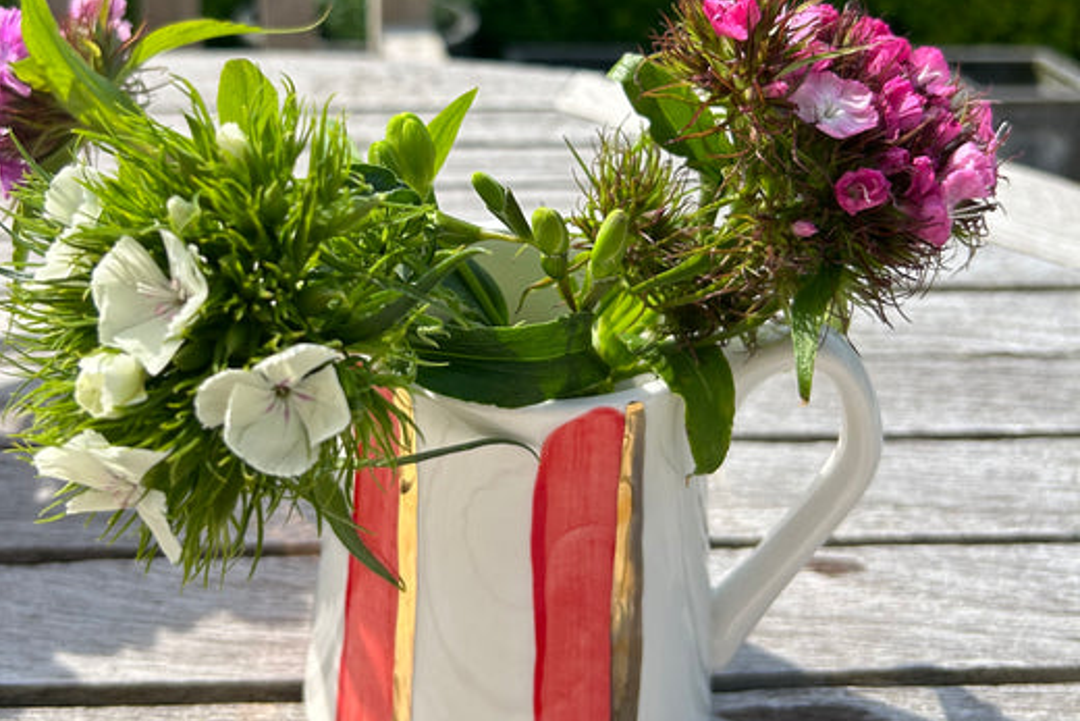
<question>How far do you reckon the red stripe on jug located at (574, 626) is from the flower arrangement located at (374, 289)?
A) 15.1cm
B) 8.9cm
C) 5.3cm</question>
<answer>B</answer>
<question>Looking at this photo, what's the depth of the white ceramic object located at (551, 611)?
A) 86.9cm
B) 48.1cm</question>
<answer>B</answer>
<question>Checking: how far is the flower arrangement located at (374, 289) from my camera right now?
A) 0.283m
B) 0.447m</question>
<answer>B</answer>
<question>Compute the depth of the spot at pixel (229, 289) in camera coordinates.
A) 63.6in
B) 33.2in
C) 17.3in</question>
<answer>C</answer>
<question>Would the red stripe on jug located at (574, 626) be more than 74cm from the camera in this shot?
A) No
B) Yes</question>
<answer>A</answer>
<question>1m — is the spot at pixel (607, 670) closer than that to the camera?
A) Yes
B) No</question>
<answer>A</answer>
